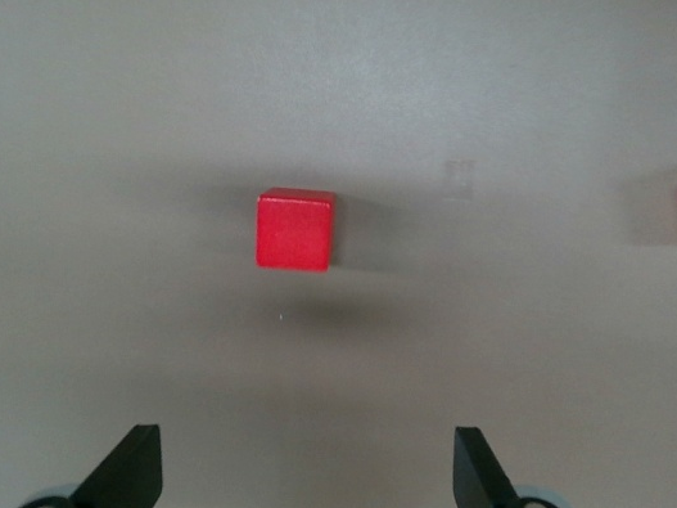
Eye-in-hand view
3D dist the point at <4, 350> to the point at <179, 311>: 16 cm.
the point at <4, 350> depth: 42 cm.
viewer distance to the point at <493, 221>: 37 cm.
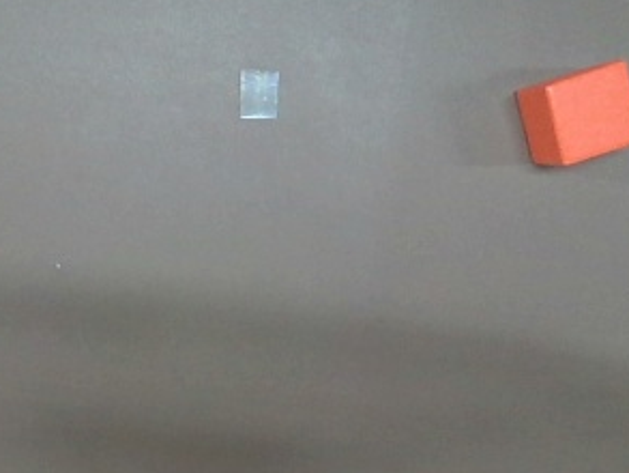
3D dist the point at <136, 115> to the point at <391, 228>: 18 cm.
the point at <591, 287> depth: 59 cm.
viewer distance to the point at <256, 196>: 55 cm.
